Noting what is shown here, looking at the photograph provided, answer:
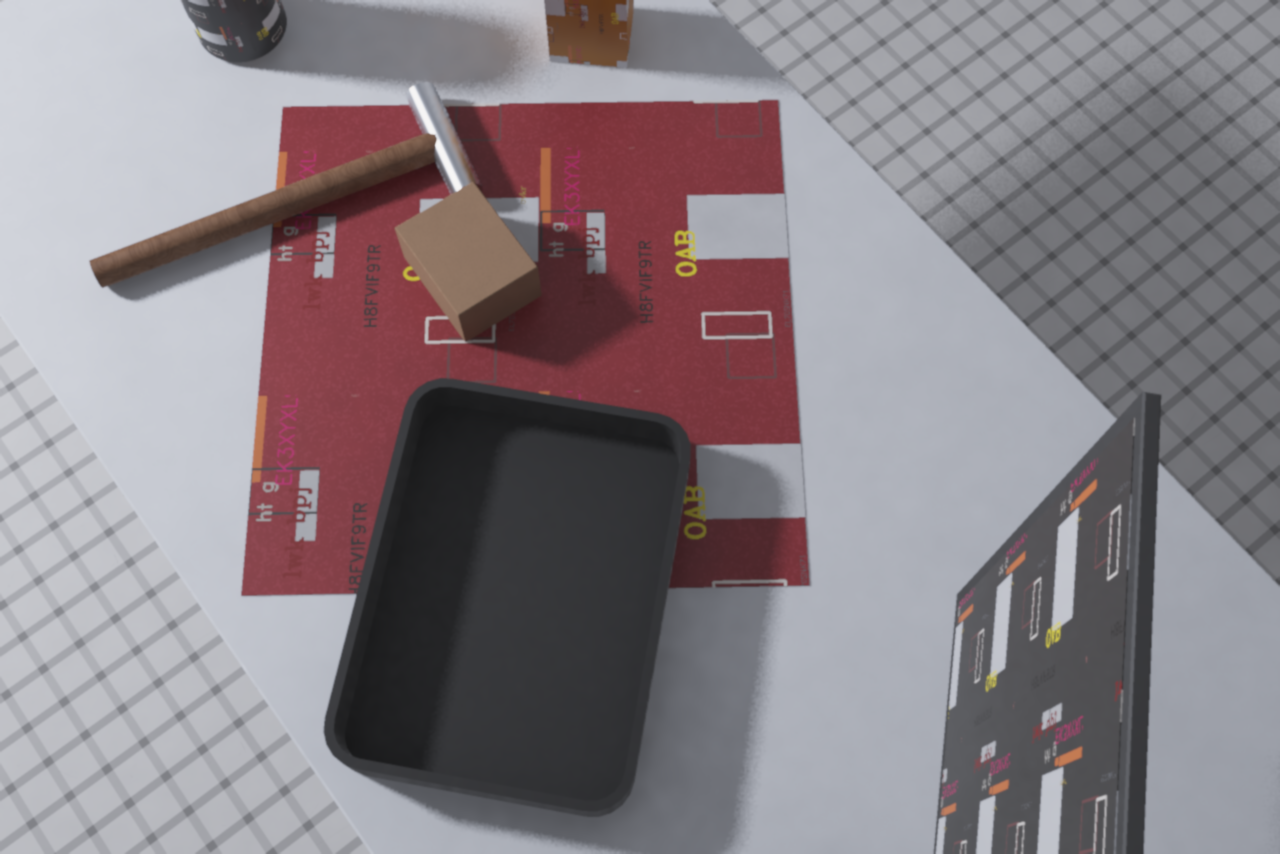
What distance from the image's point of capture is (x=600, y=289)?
44.99 inches

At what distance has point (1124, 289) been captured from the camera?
6.083 ft

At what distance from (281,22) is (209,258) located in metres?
0.228

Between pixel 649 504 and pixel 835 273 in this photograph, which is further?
pixel 835 273

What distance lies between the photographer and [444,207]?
111.1 centimetres

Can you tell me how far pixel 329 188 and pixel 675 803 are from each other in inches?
22.54

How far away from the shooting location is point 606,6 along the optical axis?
1.143 m

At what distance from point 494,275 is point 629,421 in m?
0.159

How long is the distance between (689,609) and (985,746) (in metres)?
0.325

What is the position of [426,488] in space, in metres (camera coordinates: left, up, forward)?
(0.167, -0.048, 1.077)

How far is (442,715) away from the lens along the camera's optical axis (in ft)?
3.330

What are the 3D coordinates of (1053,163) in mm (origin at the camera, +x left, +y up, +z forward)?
(-578, 368, 1923)

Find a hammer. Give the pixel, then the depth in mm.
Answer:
[304,193], 1146 mm

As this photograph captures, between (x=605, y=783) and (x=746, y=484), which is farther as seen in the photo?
(x=746, y=484)

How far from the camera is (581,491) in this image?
1077 millimetres

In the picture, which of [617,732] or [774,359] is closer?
[617,732]

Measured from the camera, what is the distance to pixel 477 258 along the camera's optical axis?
109.4 cm

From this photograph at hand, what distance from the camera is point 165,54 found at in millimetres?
1224
